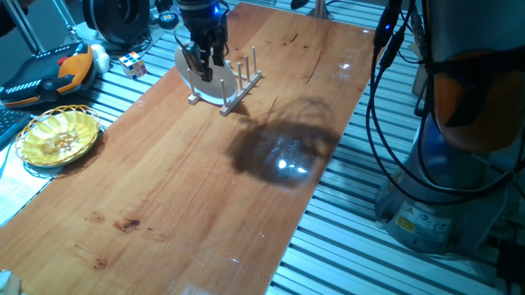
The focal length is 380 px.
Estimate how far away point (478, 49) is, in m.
0.450
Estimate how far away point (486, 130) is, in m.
0.475
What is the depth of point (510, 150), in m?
0.483
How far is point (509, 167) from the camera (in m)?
0.509
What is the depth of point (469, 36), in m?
0.450
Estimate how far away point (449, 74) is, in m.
0.480
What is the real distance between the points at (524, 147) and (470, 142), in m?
0.066
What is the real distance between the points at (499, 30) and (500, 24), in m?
0.007
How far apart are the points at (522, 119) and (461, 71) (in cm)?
9.3
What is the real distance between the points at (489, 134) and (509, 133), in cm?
2.2
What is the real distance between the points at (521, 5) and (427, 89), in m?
0.145
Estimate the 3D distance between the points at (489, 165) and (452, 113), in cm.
8.9
